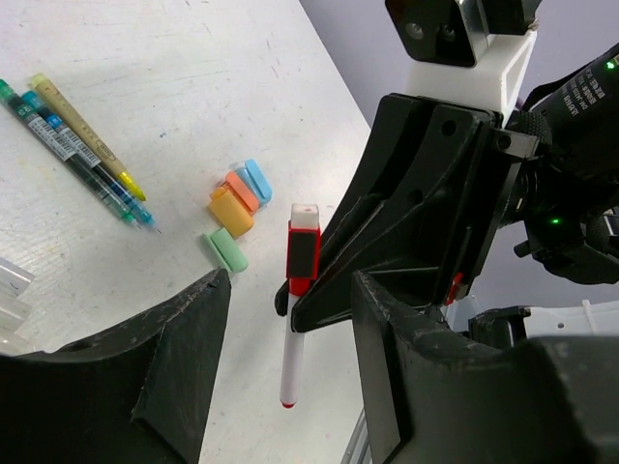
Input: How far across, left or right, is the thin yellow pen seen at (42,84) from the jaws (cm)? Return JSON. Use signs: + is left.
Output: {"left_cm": 16.9}
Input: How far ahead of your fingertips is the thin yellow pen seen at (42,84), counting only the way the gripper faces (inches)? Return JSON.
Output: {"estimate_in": 6.1}
